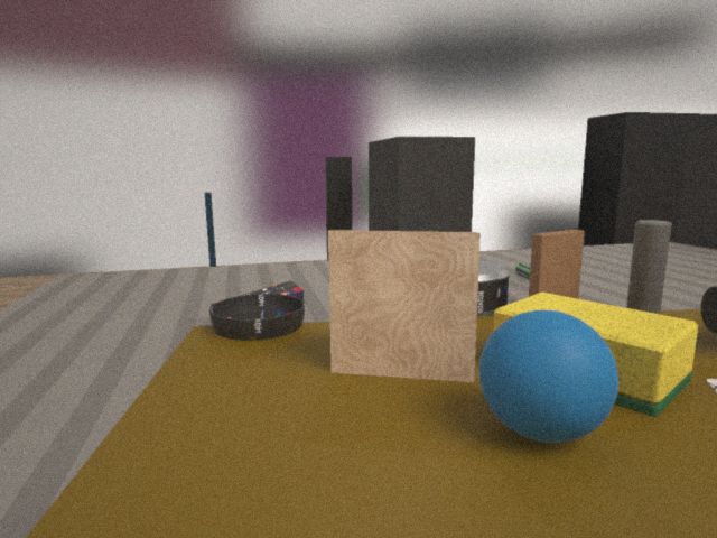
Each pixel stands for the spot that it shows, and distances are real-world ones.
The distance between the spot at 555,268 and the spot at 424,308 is 15.7 cm.
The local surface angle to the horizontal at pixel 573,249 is 90 deg.
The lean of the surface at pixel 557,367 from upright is 27 deg.
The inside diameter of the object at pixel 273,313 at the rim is 6.9 cm.
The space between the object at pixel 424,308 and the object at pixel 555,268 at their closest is 6.6 cm.
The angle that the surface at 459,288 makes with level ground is 90 deg.
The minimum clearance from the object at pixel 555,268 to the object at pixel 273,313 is 17.4 cm.
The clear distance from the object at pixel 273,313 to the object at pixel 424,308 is 4.1 cm.
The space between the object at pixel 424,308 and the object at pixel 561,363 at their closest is 2.7 cm.
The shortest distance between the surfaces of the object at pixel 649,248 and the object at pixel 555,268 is 3.4 cm.
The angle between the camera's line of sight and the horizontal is 12 deg.
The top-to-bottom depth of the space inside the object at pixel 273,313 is 1.4 cm.
